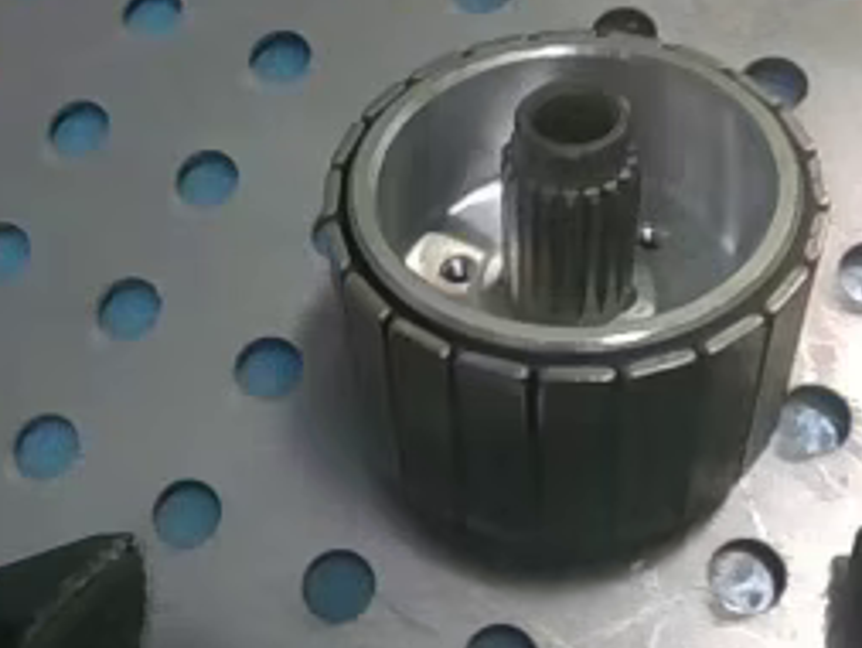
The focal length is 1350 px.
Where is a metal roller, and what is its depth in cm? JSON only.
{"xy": [574, 219], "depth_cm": 9.4}
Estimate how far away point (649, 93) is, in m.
0.103
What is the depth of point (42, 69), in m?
0.137
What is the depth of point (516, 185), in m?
0.097
